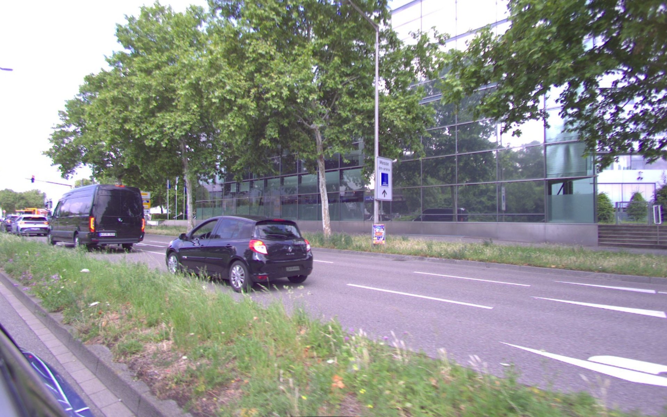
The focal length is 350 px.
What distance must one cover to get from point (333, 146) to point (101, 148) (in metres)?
26.9

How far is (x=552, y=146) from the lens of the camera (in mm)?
19529

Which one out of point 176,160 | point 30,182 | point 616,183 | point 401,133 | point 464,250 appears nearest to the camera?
point 464,250

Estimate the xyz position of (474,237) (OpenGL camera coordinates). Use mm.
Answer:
(9407, -1877, -22316)

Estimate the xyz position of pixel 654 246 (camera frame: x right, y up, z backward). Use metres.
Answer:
(15.58, -1.84, -16.55)

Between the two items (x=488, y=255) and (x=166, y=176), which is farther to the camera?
(x=166, y=176)

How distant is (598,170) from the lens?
1836 cm

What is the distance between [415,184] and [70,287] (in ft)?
38.5

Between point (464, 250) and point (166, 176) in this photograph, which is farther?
point (166, 176)

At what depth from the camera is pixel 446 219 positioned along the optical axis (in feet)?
77.1

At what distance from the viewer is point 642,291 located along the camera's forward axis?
777 cm

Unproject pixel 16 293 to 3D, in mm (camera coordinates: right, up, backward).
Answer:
(-5787, -1543, -6422)

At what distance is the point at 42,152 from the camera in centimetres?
3359

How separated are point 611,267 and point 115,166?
44396 millimetres

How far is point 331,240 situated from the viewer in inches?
199

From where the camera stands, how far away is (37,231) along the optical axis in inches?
899

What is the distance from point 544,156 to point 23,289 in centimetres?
2280

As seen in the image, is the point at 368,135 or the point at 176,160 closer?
the point at 368,135

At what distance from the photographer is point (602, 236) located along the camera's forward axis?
17964mm

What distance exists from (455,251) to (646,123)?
7.80m

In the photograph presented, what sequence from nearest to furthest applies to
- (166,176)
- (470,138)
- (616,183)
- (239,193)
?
(616,183)
(470,138)
(166,176)
(239,193)

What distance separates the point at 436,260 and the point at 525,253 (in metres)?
3.94

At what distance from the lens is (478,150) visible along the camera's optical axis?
2673 centimetres
